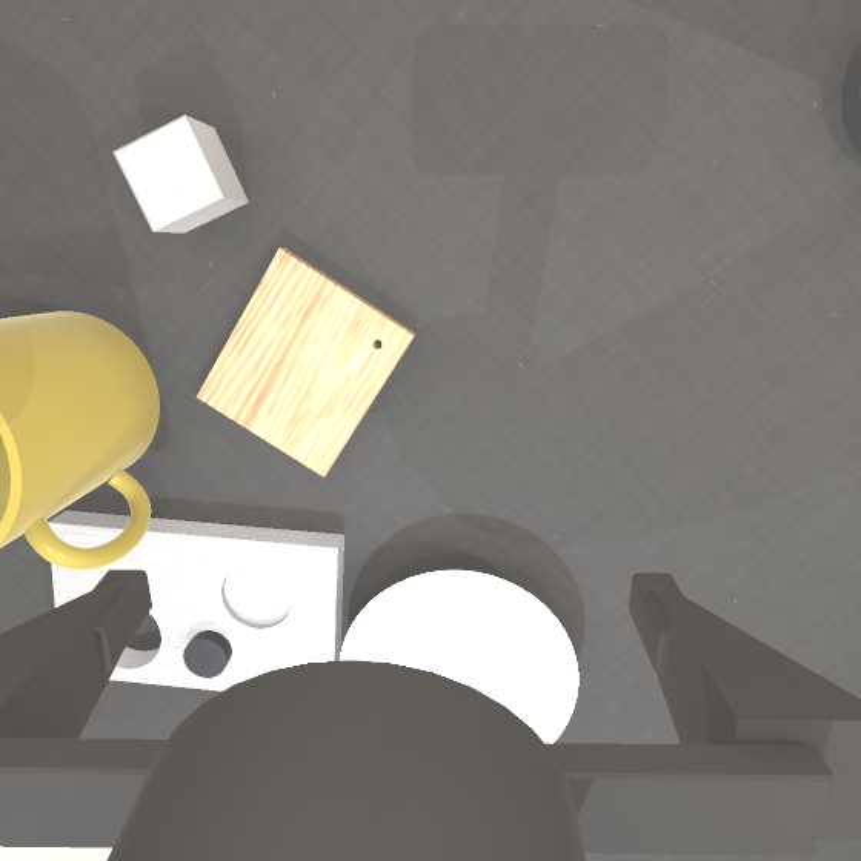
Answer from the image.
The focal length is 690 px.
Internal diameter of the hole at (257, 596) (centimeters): 4.1
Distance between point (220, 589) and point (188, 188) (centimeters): 21.5
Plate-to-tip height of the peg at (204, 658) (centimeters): 0.9
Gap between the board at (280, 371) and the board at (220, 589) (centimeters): 3.7
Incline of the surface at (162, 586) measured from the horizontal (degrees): 0
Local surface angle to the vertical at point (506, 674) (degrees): 90
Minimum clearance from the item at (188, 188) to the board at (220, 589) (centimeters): 16.2
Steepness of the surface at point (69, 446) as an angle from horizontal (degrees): 90
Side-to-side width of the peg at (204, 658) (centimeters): 2.5
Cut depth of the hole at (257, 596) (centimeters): 0.5
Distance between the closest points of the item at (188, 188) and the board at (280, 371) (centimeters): 2.8
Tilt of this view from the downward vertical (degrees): 15
